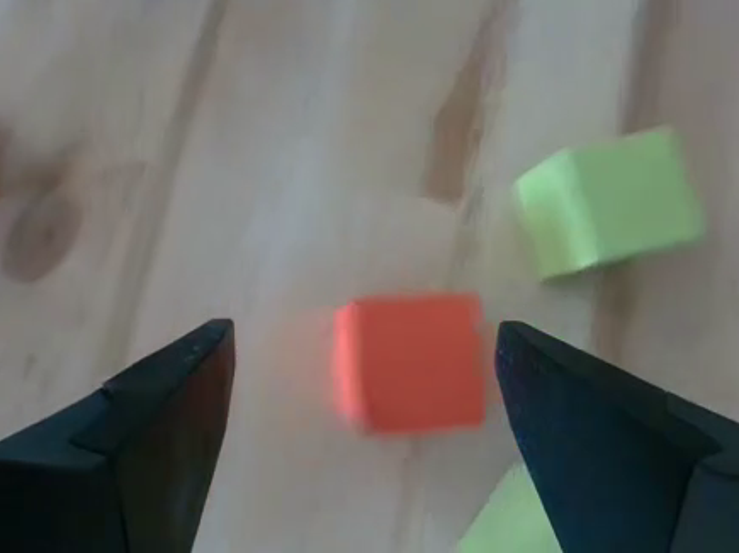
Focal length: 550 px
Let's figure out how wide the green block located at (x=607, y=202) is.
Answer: 0.029 meters.
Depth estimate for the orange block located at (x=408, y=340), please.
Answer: 0.123 meters.
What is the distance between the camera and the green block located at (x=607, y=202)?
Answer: 0.136 meters.
